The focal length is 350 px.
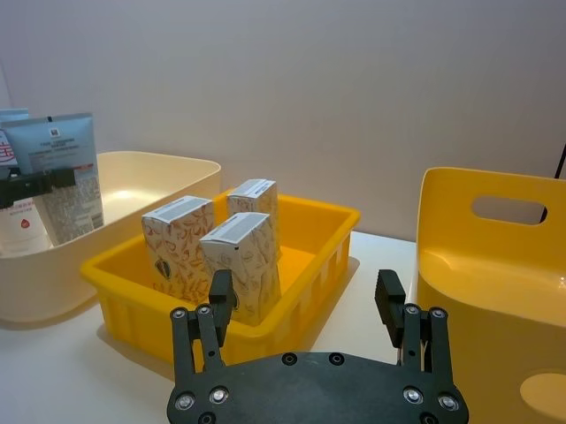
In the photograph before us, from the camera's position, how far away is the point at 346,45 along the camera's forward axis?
0.442 meters

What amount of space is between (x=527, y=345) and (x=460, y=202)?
0.289 meters

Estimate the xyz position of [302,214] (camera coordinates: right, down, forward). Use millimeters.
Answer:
(22, 3, 439)

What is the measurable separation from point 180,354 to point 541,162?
1.488 ft

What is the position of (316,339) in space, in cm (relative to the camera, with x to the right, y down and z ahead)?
(2.9, 11.8, 31.8)

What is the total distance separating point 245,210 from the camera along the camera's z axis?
1.172 ft

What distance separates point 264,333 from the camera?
21.9 cm

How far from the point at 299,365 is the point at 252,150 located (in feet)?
1.507

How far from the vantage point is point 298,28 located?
0.457 metres

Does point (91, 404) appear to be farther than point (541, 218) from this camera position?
No

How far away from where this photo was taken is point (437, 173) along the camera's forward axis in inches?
16.64

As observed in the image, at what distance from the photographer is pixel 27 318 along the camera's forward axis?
313mm

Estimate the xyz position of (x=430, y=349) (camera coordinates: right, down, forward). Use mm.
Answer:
(57, 53, 134)

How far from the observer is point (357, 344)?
315 mm

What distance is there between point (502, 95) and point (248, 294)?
1.202 ft

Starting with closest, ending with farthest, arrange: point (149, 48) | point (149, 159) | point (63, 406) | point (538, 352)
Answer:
point (538, 352), point (63, 406), point (149, 48), point (149, 159)

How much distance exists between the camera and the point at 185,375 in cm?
12.3

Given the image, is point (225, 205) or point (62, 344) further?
point (225, 205)

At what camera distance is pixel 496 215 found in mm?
444

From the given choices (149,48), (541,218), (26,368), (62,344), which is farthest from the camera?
(149,48)

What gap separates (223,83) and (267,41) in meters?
0.094

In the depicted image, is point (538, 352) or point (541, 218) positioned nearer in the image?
point (538, 352)

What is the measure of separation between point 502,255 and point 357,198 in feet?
0.651
